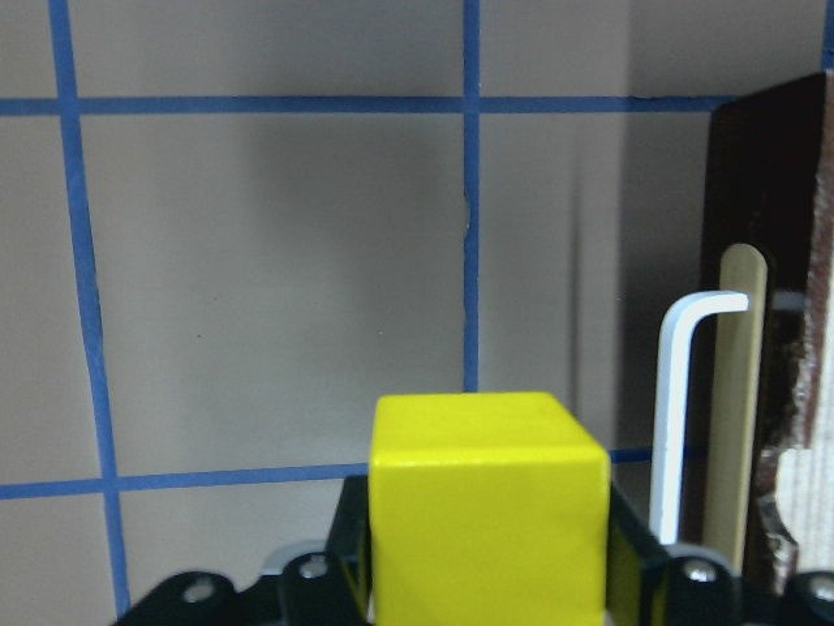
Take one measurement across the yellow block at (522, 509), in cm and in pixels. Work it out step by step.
Real size ≈ 5.1 cm
Edges: (370, 509), (607, 509)
Apparent size = 607 − 370 = 237 px
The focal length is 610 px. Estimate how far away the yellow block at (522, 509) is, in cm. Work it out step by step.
Distance = focal length × real size ÷ apparent size = 610 × 5.1 ÷ 237 = 13.1 cm
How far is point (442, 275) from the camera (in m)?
0.408
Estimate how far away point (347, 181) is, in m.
0.390
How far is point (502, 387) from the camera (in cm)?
42.6
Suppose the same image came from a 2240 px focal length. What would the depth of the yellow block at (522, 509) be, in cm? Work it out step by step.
Distance = focal length × real size ÷ apparent size = 2240 × 5.1 ÷ 237 = 48.2 cm
